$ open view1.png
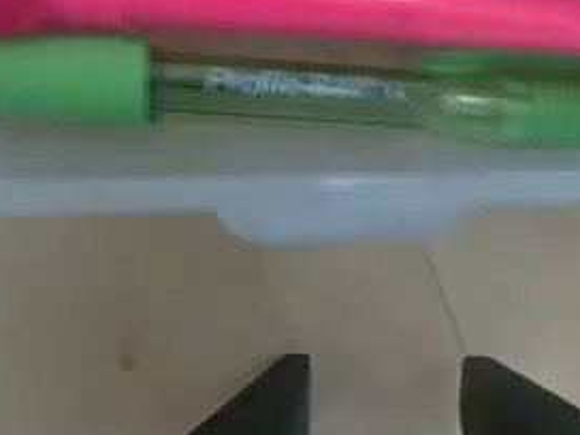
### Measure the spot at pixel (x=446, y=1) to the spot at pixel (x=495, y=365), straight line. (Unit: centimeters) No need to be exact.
approximately 5 cm

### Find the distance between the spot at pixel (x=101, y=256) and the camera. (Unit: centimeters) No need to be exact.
approximately 10 cm

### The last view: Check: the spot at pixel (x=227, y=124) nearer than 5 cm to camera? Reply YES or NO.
NO

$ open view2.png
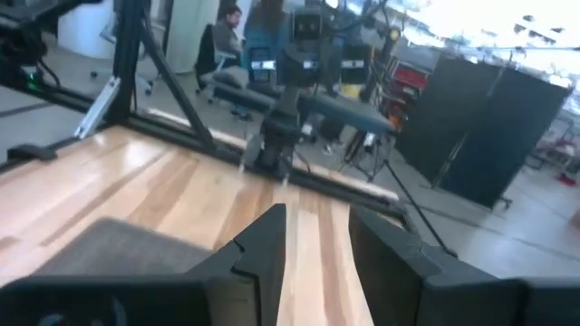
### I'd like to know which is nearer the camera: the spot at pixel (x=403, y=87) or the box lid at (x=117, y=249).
the box lid at (x=117, y=249)

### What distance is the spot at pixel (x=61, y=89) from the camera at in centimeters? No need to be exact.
approximately 69 cm

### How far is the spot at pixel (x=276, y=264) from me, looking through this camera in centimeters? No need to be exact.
approximately 8 cm

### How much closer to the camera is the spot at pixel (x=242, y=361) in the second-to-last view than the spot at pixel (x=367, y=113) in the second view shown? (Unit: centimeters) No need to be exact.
116 cm

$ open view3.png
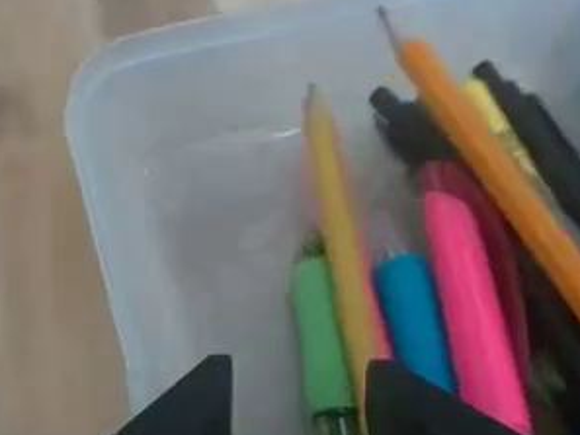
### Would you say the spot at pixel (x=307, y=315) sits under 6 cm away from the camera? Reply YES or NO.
NO

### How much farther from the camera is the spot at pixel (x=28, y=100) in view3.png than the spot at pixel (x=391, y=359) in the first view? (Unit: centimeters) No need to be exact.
6 cm

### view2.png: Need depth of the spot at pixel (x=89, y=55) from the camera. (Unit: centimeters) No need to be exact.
approximately 356 cm

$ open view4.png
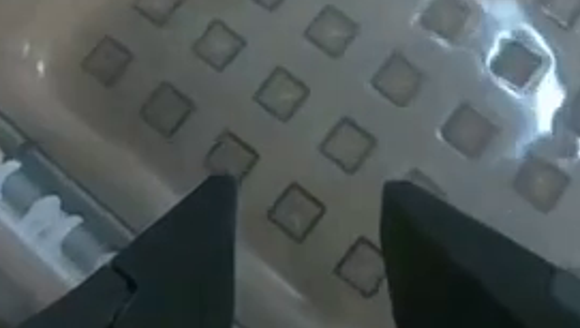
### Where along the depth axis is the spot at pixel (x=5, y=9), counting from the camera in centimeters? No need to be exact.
approximately 14 cm

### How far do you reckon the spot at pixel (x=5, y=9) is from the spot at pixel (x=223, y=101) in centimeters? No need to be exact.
approximately 5 cm

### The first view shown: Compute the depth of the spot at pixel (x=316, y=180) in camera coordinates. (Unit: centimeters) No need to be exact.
approximately 10 cm

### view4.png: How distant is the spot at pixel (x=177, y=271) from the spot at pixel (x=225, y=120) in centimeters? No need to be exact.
approximately 7 cm

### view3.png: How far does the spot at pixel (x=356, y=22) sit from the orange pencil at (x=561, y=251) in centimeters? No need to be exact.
approximately 8 cm

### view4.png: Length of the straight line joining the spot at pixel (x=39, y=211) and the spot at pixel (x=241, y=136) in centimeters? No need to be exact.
approximately 4 cm

